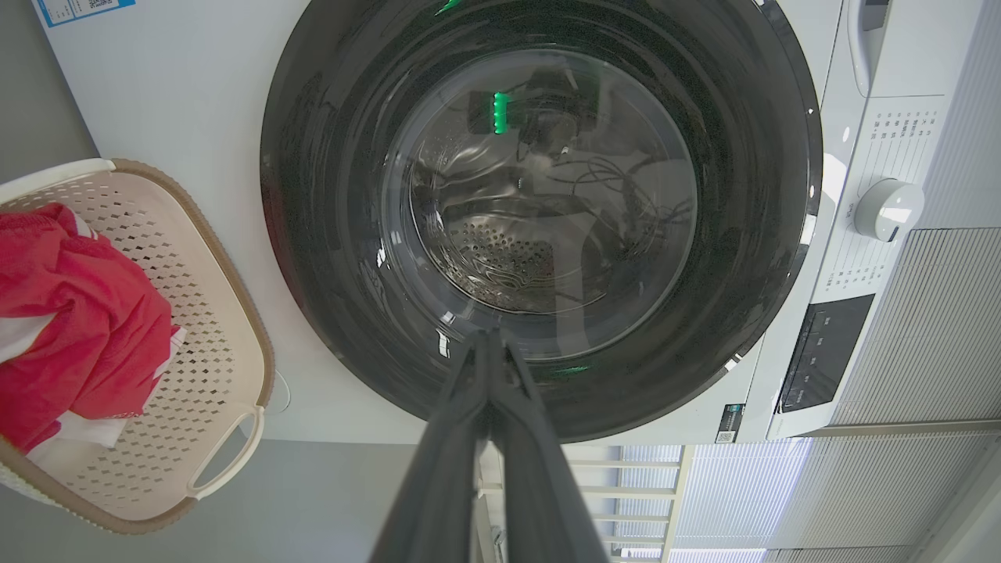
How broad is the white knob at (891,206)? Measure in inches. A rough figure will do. Around 2 in
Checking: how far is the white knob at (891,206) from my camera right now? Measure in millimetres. Around 290 mm
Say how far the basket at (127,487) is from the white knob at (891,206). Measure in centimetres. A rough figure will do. Around 69 cm
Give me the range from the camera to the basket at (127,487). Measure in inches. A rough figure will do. Around 12 in
